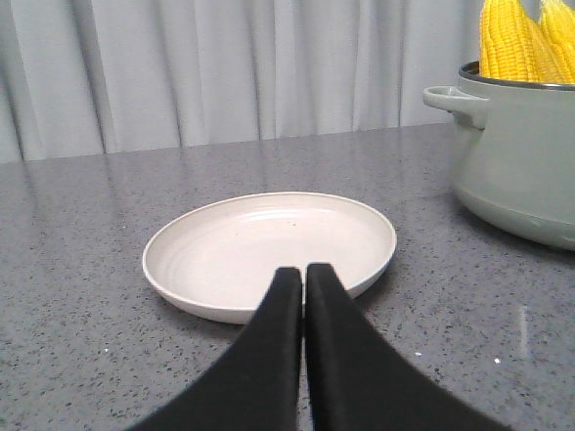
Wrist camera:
[request] If the hand sits mid-frame, which side of it, right or left, has more room to spare because of the pot seen at column 540, row 150?
[reply] left
[request] Which half of a mirrored copy of this photo contains the pot seen at column 540, row 150, right or left?
[reply] left
